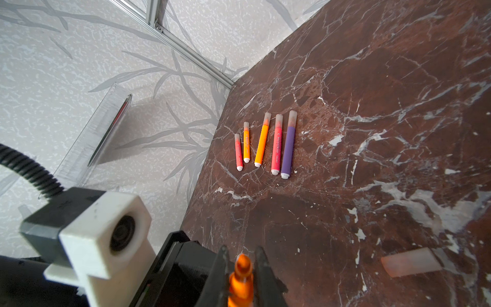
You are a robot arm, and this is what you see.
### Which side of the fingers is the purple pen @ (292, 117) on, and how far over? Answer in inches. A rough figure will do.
Right by 4 inches

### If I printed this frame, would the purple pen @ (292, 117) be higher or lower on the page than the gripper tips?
Higher

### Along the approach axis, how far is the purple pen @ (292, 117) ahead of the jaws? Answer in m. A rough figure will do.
0.28 metres

